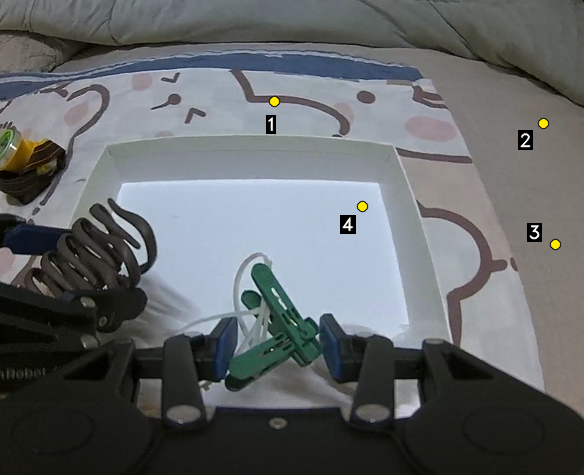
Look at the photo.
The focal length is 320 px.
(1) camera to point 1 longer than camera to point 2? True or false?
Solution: false
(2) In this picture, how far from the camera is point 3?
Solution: 30.1 centimetres
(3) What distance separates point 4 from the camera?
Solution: 29.8 centimetres
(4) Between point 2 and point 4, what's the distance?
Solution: 47.9 centimetres
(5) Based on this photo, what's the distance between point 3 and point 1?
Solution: 39.5 centimetres
